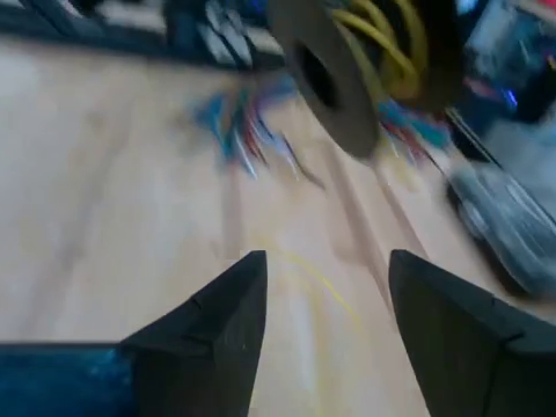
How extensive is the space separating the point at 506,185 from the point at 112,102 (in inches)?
15.83

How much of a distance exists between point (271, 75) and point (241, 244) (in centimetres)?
27.4

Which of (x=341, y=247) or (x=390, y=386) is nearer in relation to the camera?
(x=390, y=386)

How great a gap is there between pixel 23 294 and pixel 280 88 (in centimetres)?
35.1

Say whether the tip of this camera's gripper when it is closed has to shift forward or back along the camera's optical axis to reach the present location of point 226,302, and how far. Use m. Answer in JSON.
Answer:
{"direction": "back", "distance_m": 0.036}

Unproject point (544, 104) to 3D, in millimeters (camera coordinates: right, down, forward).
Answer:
(1888, -732, 2549)

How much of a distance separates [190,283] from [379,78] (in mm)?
181

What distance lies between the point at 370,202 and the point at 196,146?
171 millimetres

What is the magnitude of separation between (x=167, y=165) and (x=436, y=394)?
0.292 metres

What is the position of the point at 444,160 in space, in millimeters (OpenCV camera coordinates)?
(199, -57, 439)

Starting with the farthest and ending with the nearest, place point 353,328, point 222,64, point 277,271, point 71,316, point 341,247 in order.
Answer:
1. point 222,64
2. point 341,247
3. point 277,271
4. point 353,328
5. point 71,316

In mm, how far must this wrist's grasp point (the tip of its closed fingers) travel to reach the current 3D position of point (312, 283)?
160

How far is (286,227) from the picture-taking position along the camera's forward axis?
0.990 ft

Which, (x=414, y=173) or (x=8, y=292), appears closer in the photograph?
(x=8, y=292)

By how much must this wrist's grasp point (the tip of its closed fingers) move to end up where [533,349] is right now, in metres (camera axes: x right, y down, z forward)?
(0.023, 0.004, -0.054)

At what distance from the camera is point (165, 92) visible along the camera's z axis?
420 mm

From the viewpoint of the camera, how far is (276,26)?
0.438 feet

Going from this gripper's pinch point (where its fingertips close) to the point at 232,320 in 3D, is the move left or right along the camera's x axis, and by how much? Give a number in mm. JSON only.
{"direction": "left", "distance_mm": 23}

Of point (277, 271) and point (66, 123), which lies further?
point (66, 123)

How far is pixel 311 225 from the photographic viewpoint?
1.017 ft

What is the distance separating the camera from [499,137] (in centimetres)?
245.8

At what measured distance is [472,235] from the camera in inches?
13.30

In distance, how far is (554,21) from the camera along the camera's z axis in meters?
2.331

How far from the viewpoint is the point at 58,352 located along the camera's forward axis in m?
0.036

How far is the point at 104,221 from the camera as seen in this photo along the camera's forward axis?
26.8cm

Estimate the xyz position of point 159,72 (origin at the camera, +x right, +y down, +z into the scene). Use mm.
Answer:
(-141, -163, 453)

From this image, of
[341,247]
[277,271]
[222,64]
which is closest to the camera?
[277,271]
